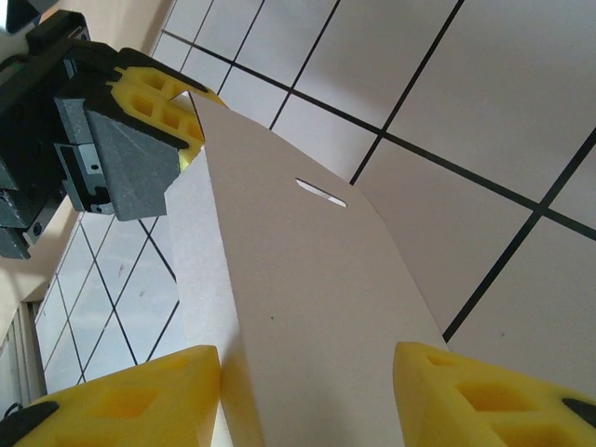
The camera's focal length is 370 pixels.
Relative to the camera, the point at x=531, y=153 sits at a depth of 17.2 cm.
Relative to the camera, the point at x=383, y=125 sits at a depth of 23.0 cm.
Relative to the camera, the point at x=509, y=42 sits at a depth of 18.8 cm.
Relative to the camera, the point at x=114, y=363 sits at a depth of 39.8 cm.
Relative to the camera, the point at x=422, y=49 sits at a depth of 22.2 cm.
